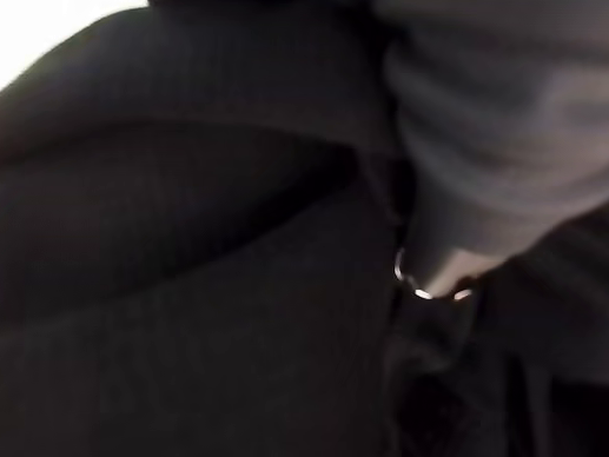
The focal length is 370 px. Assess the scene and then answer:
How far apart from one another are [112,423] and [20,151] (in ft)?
0.155

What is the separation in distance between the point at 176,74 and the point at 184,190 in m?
0.018

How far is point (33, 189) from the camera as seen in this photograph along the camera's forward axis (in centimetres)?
6.6

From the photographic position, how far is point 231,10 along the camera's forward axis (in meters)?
0.070

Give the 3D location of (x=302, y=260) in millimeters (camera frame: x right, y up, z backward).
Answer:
(0, -6, -66)

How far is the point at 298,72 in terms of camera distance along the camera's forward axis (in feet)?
0.217

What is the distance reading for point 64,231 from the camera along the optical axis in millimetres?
62

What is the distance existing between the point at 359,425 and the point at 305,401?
0.014 metres

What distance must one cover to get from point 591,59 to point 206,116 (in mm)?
88

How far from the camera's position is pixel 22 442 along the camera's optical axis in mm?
51

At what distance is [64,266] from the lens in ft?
0.200

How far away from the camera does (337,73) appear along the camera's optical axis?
7.6 cm

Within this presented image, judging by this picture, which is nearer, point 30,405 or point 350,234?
point 30,405

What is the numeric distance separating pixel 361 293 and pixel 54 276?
0.167ft

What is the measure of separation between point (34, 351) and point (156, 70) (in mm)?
47

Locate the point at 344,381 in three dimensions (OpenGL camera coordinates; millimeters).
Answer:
(7, -28, -64)

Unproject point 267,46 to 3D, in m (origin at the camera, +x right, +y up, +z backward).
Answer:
(-0.006, 0.031, -0.067)

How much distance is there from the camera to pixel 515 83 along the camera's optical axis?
0.297ft

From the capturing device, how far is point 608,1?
0.041 m
